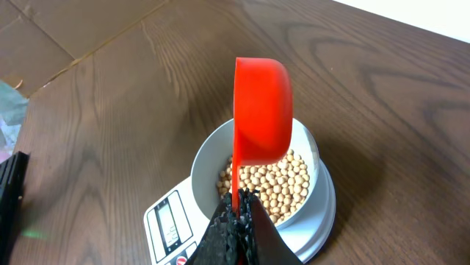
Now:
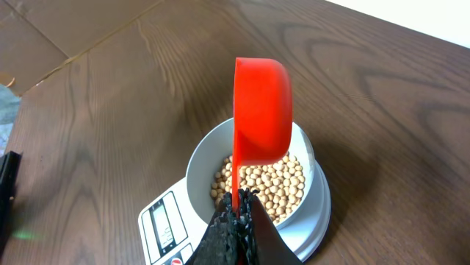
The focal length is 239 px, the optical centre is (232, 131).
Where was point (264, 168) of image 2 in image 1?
[269, 167]
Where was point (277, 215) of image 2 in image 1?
[282, 213]
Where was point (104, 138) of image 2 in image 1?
[110, 138]
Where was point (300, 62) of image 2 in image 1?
[304, 62]
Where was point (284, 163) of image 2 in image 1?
[288, 162]
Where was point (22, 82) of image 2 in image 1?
[29, 84]
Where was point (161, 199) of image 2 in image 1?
[166, 198]
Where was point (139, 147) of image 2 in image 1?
[144, 147]
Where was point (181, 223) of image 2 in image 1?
[186, 221]
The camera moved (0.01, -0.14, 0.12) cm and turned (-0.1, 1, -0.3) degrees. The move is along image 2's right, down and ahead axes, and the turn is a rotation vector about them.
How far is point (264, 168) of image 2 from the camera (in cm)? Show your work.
Same point in image 1: (269, 167)
Lens distortion: small
With the camera's turn undone = (269, 167) rotated by (0.1, -1, 0.3) degrees = (265, 167)
Shift in x = 265 - 264 = 1 px, too small to triangulate
Depth by eye ≈ 24.7 cm
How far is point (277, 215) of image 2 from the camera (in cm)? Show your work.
Same point in image 1: (282, 213)
Lens distortion: small
With the camera's turn undone = (282, 213) rotated by (0.1, -1, 0.3) degrees = (277, 212)
Shift in y = 212 - 215 = -3 px, too small to triangulate
Depth by eye ≈ 21.8 cm
